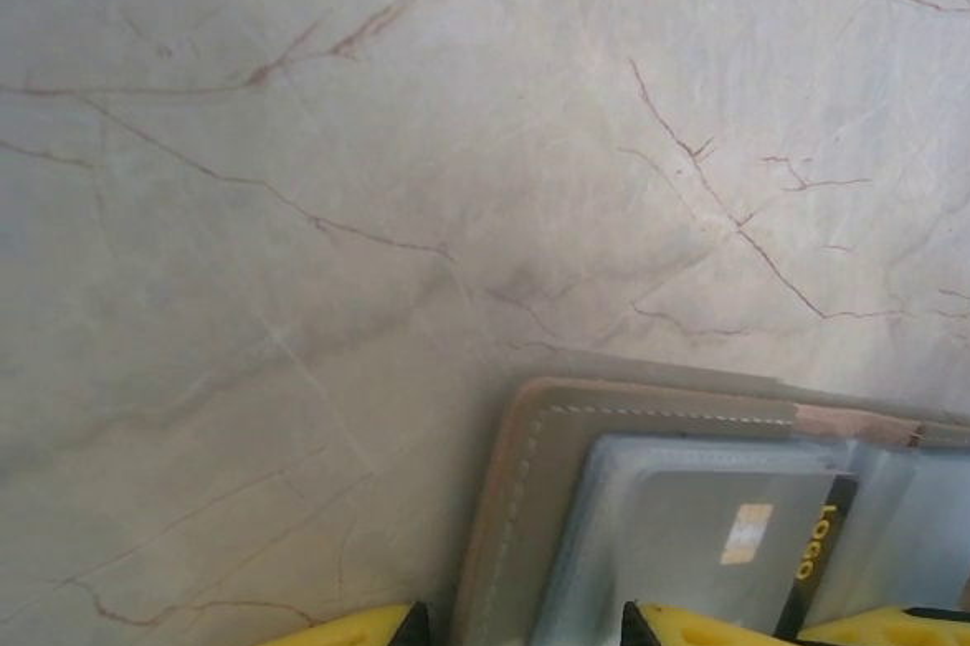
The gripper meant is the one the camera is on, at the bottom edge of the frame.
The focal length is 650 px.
How far from the tips of my gripper is the single grey card holder located at (532, 473)?
2.5 centimeters

